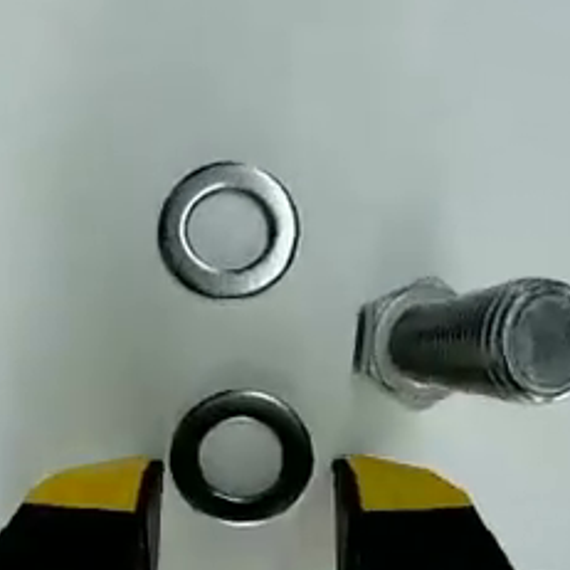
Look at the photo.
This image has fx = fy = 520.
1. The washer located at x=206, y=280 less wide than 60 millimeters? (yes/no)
Yes
